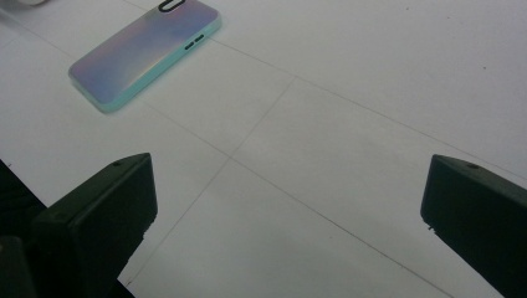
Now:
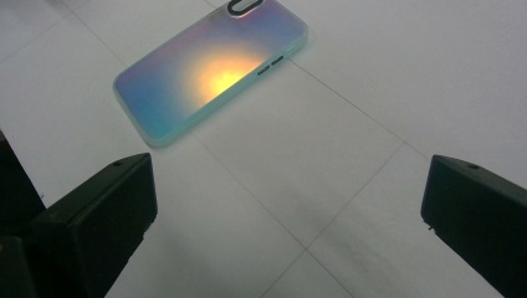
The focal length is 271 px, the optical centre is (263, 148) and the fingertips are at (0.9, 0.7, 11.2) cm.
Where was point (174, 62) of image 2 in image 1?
[118, 49]
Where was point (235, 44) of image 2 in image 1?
[165, 31]
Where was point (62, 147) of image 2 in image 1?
[26, 126]
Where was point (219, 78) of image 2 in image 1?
[154, 56]
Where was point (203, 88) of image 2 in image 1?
[142, 64]
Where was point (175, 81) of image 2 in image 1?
[120, 62]
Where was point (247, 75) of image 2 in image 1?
[176, 49]
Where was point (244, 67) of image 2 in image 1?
[173, 46]
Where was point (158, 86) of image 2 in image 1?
[106, 67]
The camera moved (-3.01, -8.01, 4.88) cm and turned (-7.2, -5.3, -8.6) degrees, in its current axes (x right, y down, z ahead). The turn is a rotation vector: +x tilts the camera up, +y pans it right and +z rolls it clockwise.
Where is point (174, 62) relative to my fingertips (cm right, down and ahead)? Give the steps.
Same point in image 1: (118, 49)
Lens distortion: small
Corrected for the turn = (118, 49) rotated by (7.2, 5.3, 8.6) degrees = (160, -6)
Disparity in y = -6 - 62 = -68 px
Pixels from centre = -6 - 148 = -154 px
Depth = (focal length · move down - pixels from centre · move ahead) / disparity = (271 · (-8.01) - (-154) · 4.88) / (-68) = (-2170.71 - (-751.52)) / (-68) = -1419.19 / (-68) = 20.9 cm
Right of the camera = (x - centre x) · depth / focal length = (174 - 263) · 20.9 / 271 = -6.9 cm
Down from the camera = (y - centre y) · depth / focal length = (62 - 148) · 20.9 / 271 = -6.6 cm
Offset = (right, down, depth) - fingertips = (-6.9, -6.6, 20.9) - (0.9, 0.7, 11.2) = (-7.8, -7.3, 9.7) cm
Is that point where the fingertips would close? no
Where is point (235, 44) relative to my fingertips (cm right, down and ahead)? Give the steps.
Same point in image 1: (165, 31)
Lens distortion: small
Corrected for the turn = (165, 31) rotated by (7.2, 5.3, 8.6) degrees = (209, -20)
Disparity in y = -20 - 44 = -64 px
Pixels from centre = -20 - 148 = -168 px
Depth = (focal length · move down - pixels from centre · move ahead) / disparity = (271 · (-8.01) - (-168) · 4.88) / (-64) = (-2170.71 - (-819.84)) / (-64) = -1350.87 / (-64) = 21.1 cm
Right of the camera = (x - centre x) · depth / focal length = (235 - 263) · 21.1 / 271 = -2.2 cm
Down from the camera = (y - centre y) · depth / focal length = (44 - 148) · 21.1 / 271 = -8.1 cm
Offset = (right, down, depth) - fingertips = (-2.2, -8.1, 21.1) - (0.9, 0.7, 11.2) = (-3.1, -8.8, 9.9) cm
Is that point where the fingertips would close? no
